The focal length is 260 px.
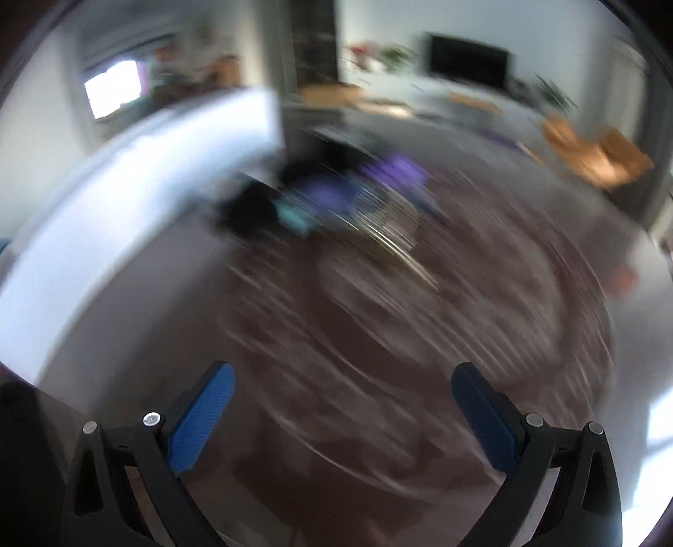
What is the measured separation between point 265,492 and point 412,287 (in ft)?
0.47

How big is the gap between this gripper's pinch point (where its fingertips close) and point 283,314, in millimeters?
46

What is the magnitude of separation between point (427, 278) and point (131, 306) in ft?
0.75

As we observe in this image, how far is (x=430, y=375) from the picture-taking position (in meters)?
0.12

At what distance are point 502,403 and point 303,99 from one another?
129.86 inches

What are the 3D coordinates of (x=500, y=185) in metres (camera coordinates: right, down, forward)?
(0.185, -0.118, 0.242)

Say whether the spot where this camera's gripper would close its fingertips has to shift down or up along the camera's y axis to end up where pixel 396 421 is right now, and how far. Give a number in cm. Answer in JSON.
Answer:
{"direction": "down", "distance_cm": 2.8}

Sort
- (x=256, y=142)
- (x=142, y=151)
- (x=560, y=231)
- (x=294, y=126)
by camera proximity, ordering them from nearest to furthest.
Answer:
(x=142, y=151)
(x=560, y=231)
(x=256, y=142)
(x=294, y=126)

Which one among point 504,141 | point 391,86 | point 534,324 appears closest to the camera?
point 534,324

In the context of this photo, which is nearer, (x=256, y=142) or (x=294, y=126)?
(x=256, y=142)

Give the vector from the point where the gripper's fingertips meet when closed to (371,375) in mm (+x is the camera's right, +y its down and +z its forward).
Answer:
(14, 8, -3)

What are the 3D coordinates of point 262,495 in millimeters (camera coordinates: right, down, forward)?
(-37, 98, 88)

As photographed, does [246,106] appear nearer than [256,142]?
Yes

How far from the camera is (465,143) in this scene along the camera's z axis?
1.052 ft

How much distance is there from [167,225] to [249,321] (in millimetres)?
168

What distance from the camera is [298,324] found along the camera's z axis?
14.6 cm

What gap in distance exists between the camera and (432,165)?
0.26 m

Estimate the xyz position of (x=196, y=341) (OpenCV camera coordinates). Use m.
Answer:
(-0.090, 0.034, 0.140)

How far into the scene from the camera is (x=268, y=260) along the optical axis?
0.18 m

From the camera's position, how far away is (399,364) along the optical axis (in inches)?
5.05

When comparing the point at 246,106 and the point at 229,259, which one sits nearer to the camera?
the point at 229,259

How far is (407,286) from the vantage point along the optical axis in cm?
15.9

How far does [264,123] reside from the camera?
286 mm

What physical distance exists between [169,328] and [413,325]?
15.8 centimetres

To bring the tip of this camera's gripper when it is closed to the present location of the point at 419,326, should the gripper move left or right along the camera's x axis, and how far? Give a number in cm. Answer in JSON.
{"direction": "right", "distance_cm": 4.3}

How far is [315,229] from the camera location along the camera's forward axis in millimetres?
194

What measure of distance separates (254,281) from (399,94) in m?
3.05
